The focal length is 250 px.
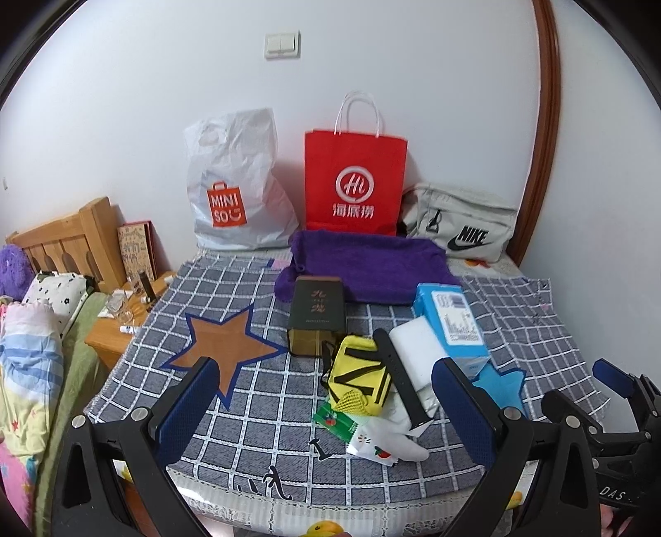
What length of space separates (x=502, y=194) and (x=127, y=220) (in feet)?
4.24

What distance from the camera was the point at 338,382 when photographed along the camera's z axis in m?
0.29

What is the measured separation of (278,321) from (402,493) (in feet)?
1.03

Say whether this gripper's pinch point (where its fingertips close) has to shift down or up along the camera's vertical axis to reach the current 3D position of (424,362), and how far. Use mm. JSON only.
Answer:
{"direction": "down", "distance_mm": 53}

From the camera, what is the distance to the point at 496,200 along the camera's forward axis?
1.872 feet

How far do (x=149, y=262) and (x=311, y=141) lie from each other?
67.4 centimetres

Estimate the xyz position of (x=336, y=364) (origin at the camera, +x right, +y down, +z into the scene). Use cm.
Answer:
(1.2, 9.7, 30.9)

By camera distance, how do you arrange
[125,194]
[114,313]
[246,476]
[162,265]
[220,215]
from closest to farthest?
[246,476] → [220,215] → [114,313] → [125,194] → [162,265]

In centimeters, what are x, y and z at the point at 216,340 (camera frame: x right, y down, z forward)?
(-17.4, 8.5, 37.2)

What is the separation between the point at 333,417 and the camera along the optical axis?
28.0 centimetres

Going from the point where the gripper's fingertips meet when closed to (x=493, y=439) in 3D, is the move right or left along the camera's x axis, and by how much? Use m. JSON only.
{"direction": "right", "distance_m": 0.051}

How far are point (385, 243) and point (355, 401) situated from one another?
1.394ft

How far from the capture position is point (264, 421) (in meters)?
0.28

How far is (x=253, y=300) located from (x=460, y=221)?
51.5cm

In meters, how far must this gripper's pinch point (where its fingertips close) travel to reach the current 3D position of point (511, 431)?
0.10

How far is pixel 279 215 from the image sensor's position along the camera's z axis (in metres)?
0.55

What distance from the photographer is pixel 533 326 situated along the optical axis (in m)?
0.41

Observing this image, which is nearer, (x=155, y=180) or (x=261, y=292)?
(x=261, y=292)

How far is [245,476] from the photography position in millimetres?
212

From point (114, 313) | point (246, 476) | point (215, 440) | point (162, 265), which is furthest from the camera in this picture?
point (162, 265)

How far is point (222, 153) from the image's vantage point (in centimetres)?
41.6

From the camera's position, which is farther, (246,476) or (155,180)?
(155,180)

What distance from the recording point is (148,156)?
566mm

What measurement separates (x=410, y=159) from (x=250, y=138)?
1.388 ft

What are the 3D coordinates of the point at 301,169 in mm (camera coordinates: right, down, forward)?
(-67, -315, 627)

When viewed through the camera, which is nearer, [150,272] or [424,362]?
[424,362]

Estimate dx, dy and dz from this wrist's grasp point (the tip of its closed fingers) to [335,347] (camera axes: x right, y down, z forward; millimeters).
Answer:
(12, 46, 205)
